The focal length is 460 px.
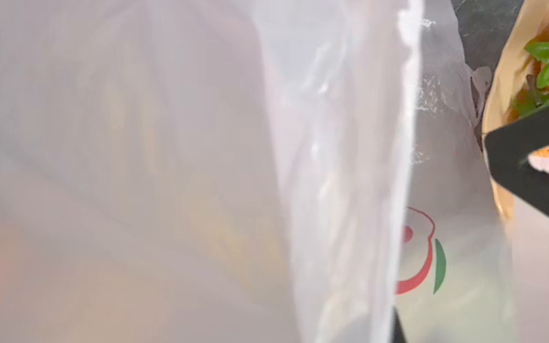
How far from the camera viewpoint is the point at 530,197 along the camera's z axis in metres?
0.134

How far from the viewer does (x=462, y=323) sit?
0.315 m

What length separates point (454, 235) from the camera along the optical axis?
316mm

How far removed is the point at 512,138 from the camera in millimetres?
133

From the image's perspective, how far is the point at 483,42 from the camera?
1.034 ft

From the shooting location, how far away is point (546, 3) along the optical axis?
0.258m

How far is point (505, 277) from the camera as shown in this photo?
0.316m

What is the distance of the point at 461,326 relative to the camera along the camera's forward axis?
31.5cm
